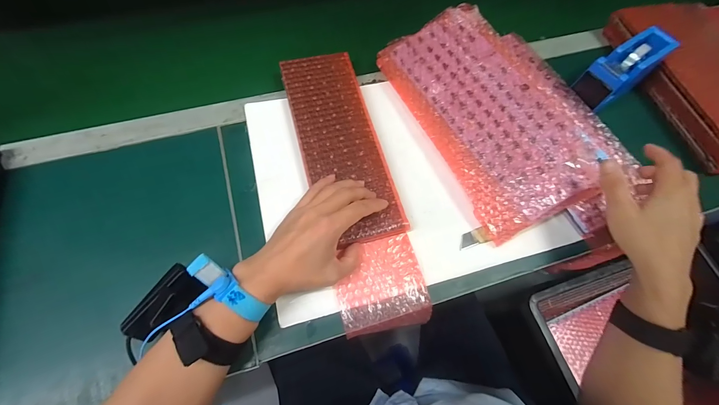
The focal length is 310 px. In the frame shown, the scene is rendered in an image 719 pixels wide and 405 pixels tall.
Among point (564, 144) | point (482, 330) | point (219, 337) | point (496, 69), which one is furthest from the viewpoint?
point (482, 330)

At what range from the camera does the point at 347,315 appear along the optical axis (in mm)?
333

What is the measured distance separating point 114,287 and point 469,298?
57.4 centimetres

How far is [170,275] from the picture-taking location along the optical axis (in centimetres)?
30.1

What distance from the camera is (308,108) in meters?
0.418

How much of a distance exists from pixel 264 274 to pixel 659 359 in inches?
15.02

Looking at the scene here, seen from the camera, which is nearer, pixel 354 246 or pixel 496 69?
pixel 354 246

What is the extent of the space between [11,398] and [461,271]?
455 millimetres

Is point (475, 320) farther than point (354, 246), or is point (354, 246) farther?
point (475, 320)

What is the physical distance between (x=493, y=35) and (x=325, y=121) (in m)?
0.272

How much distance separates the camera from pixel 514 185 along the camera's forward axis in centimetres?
37.5

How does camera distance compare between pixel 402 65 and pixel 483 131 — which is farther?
pixel 402 65

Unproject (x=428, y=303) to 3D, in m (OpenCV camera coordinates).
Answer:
(0.076, 0.111, 0.345)

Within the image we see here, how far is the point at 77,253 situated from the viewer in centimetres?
32.6

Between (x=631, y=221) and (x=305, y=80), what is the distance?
0.413 meters

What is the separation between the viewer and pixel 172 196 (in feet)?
1.280

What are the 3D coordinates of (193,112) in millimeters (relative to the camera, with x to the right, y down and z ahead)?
(-233, -126, 439)

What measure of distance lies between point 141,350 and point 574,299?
0.792 metres

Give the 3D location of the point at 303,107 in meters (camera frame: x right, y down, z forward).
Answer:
(-0.075, -0.126, 0.418)

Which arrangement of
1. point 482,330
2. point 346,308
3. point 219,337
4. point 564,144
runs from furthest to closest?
1. point 482,330
2. point 564,144
3. point 346,308
4. point 219,337

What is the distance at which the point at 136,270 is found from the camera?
344 mm

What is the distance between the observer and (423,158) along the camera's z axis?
16.85 inches

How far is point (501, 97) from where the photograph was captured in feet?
1.368
